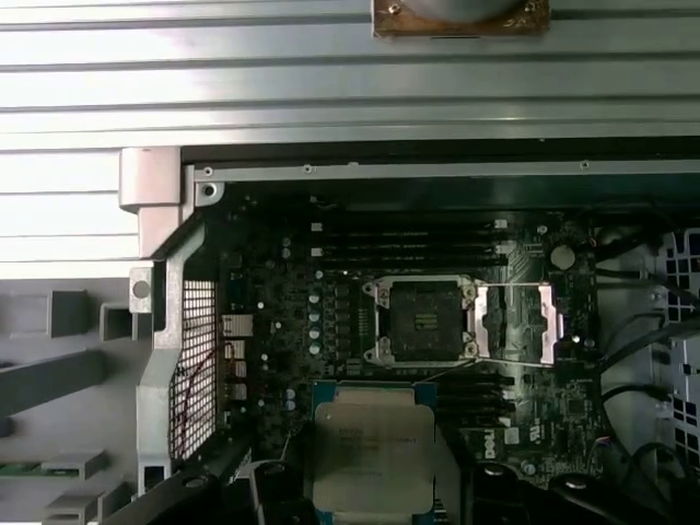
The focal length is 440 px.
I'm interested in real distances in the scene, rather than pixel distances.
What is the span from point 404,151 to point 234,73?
9.96 inches

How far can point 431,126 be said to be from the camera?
15.27 inches

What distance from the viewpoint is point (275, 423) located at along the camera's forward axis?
35.8 cm

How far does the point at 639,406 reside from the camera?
1.203ft

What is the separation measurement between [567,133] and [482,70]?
0.309ft

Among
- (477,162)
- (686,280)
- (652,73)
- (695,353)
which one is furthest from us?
(652,73)

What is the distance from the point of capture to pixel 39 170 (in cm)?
39.4

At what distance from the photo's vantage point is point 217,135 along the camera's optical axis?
1.285 ft

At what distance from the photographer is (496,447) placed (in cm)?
35.4

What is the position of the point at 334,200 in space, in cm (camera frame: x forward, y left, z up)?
(33.9, 1.1, 5.2)

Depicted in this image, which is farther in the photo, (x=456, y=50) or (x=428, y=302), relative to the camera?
(x=456, y=50)

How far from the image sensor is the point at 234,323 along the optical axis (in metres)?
0.333

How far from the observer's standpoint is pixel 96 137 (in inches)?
15.52

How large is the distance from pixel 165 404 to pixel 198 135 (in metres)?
0.265

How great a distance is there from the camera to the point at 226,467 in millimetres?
284

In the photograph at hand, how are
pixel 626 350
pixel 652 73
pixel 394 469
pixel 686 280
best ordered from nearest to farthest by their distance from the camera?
1. pixel 394 469
2. pixel 626 350
3. pixel 686 280
4. pixel 652 73

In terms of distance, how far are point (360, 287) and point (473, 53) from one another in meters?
0.236

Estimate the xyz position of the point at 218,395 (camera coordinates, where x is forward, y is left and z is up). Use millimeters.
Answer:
(325, 97, -97)

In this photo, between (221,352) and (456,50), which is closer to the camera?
(221,352)

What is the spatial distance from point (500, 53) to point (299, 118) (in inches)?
7.55

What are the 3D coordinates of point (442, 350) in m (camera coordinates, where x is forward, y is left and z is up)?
(0.356, -0.078, -0.069)

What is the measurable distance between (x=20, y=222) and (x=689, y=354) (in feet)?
1.771
